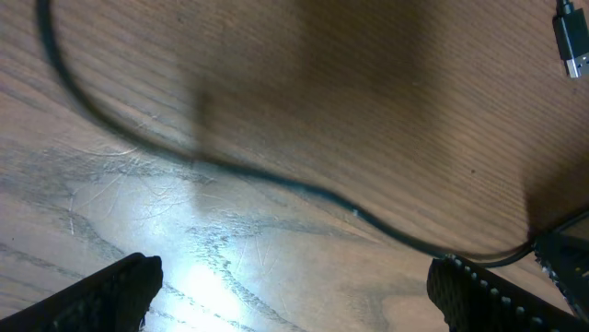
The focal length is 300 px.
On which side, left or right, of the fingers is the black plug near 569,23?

Right.

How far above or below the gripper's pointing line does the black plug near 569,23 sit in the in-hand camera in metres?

Up 0.071 m.

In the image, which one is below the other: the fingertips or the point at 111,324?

The point at 111,324.

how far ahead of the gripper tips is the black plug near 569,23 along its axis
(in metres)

0.135 m.

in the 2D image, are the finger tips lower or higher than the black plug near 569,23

Lower.

